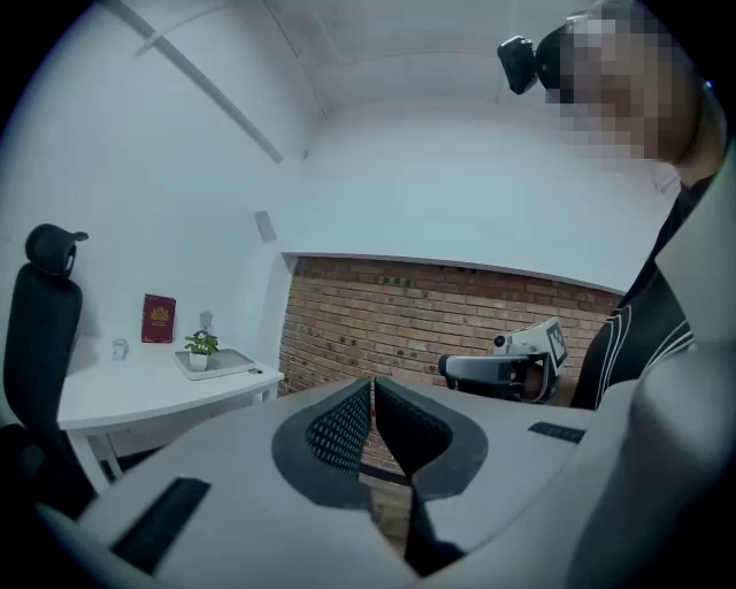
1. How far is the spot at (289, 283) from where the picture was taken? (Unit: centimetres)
122.5 centimetres from the camera.
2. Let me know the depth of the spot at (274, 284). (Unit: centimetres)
The spot at (274, 284) sits about 110.5 centimetres away.
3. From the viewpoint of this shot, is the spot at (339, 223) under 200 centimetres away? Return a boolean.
true
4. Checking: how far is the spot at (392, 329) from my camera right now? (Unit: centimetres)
Around 96.6 centimetres.
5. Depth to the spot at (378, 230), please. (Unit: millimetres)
About 937 millimetres.
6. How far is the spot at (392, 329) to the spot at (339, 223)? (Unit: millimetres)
It comes to 710 millimetres.
